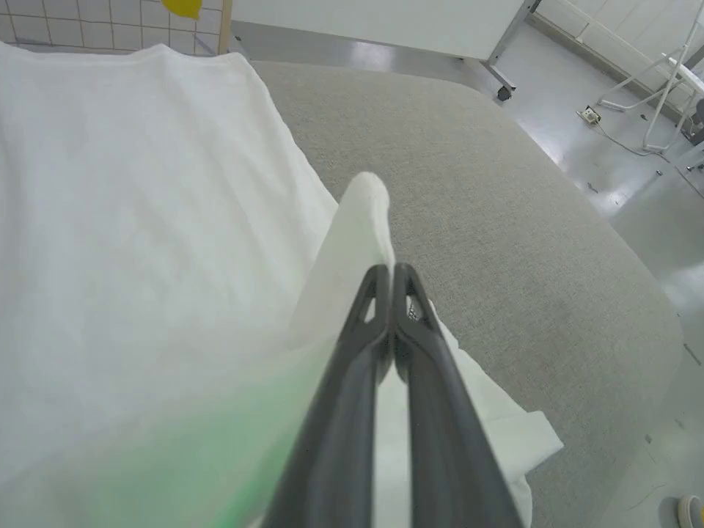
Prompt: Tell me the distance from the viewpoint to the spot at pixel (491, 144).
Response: approximately 45.2 centimetres

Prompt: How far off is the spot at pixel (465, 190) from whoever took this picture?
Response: approximately 35.7 centimetres

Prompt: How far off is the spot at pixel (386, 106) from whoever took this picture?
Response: approximately 39.2 centimetres

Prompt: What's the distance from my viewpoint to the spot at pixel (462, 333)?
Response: approximately 25.6 centimetres

